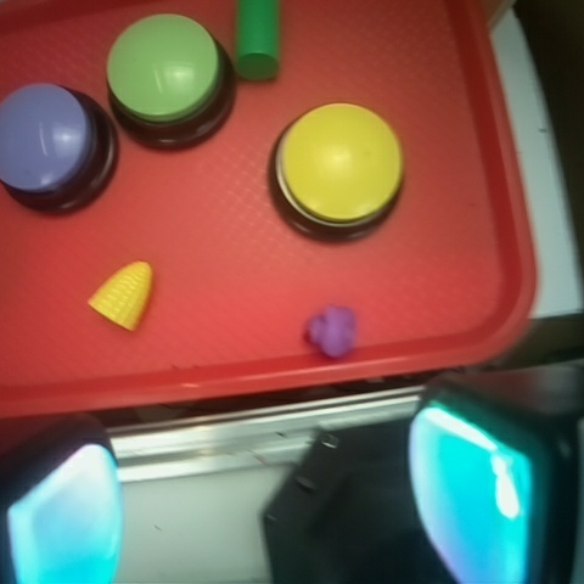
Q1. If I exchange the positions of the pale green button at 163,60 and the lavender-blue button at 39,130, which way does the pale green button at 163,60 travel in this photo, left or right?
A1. left

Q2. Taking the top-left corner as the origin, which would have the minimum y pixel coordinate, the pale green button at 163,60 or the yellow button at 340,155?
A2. the pale green button

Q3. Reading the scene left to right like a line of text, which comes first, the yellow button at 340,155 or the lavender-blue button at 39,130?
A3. the lavender-blue button

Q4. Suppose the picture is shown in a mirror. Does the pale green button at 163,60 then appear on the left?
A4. no

